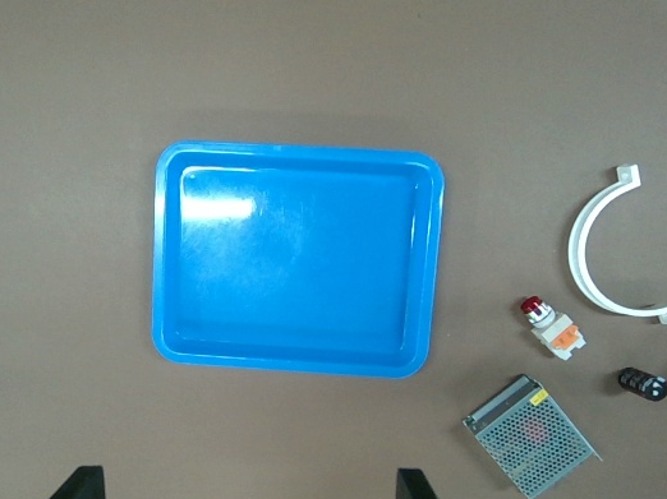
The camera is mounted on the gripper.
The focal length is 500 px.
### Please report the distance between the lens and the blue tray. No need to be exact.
Approx. 607 mm.

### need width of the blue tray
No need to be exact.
Approx. 331 mm.

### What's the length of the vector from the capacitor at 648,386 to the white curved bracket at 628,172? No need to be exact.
Approx. 246 mm.

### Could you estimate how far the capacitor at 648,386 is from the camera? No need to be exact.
Approx. 565 mm.

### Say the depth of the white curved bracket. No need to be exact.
Approx. 559 mm.

